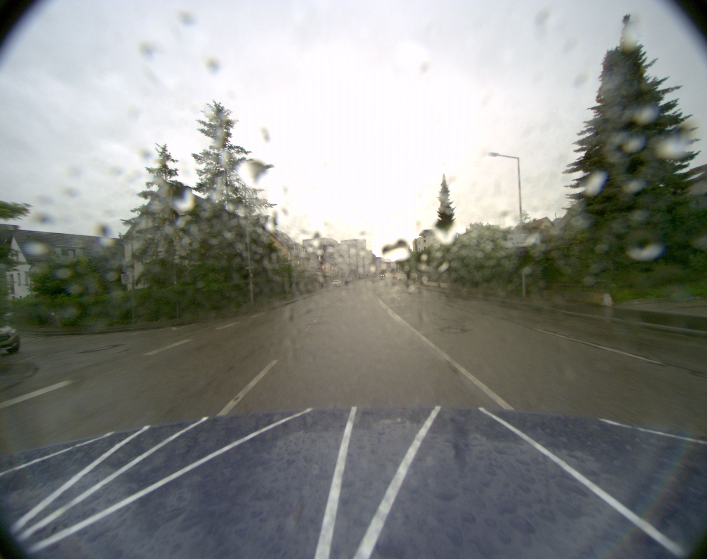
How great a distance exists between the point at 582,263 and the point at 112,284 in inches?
1377

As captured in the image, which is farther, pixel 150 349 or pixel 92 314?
pixel 92 314

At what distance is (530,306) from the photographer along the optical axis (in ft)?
38.9

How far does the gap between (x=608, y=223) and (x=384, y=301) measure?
15.3 meters

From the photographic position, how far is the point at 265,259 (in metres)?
18.0

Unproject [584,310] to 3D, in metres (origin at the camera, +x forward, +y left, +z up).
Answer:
(11.06, -10.23, -1.26)

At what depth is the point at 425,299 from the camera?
18141 mm

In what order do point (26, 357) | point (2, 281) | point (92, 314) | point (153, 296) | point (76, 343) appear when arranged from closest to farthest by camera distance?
point (2, 281), point (26, 357), point (76, 343), point (153, 296), point (92, 314)

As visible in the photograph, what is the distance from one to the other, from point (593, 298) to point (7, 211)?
63.8 ft

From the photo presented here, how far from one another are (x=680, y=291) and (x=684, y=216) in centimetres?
604

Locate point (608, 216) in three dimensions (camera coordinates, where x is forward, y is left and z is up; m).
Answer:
(16.41, -16.78, 4.36)

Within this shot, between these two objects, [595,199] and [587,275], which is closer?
[587,275]

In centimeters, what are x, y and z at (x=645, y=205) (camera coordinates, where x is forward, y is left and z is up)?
(1525, -1783, 472)

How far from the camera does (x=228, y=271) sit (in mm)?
16744

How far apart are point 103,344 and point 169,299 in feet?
13.9

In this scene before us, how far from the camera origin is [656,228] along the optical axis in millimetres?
14908

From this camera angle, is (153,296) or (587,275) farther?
(587,275)

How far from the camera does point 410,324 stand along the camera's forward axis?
29.3ft

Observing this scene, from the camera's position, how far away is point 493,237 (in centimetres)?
2314

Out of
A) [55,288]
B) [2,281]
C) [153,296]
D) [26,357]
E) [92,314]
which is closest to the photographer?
[2,281]

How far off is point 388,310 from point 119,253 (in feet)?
88.0

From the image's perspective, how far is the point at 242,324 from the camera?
1038cm

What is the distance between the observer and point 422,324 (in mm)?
8841
